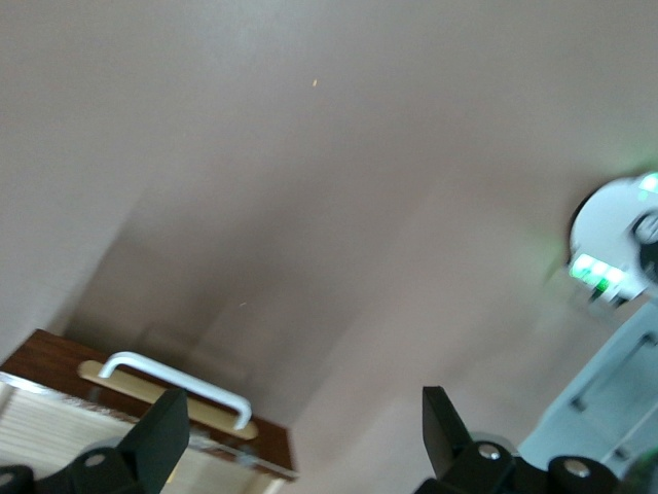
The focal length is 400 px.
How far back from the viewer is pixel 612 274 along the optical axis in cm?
58.6

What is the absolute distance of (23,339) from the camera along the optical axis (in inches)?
20.57

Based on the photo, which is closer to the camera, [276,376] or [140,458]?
[140,458]

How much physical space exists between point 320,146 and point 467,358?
0.441 meters

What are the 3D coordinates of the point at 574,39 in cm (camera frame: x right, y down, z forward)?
(32.5, -28.0, 52.8)

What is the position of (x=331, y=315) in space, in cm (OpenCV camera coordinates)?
(0.0, 10.1, 60.4)

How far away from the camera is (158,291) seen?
1.774 ft

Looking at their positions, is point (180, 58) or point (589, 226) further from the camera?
point (589, 226)

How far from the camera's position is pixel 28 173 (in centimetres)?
46.1

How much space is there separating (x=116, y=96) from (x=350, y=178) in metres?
0.295

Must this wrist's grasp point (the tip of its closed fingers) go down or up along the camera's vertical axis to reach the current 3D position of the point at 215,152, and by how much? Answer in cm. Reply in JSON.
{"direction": "up", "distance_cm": 17.9}

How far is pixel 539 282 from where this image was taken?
0.658 m

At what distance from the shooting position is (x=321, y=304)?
1.952ft

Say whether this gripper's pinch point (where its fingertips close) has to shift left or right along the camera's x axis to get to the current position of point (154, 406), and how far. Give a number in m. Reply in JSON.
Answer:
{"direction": "left", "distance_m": 0.049}

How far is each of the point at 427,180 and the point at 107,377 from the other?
0.457 m

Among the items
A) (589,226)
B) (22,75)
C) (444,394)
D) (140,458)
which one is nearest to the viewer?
(140,458)

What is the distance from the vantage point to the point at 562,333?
2.324 feet

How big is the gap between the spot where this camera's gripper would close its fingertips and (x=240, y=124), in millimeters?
400

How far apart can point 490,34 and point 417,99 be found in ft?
0.402

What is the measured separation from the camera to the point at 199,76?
0.461m

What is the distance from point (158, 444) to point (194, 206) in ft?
1.385

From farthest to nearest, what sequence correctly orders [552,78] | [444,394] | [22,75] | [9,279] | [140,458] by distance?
[552,78]
[9,279]
[22,75]
[444,394]
[140,458]

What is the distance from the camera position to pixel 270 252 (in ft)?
1.812

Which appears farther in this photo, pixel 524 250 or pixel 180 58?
pixel 524 250

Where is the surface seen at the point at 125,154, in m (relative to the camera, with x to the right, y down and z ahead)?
(-0.247, -0.112, 0.474)

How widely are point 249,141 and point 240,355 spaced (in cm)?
31.4

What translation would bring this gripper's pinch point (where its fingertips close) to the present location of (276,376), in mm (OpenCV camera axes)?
(-77, 140, 460)
